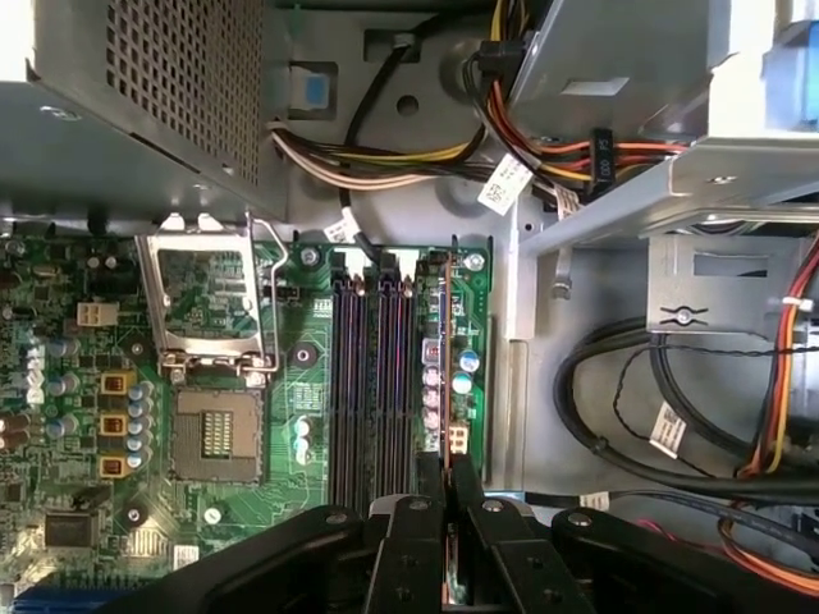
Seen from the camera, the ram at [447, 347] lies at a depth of 21.6 centimeters.
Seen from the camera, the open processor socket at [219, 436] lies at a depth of 22.3 centimeters.
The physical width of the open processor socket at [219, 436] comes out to 3.9 centimeters.
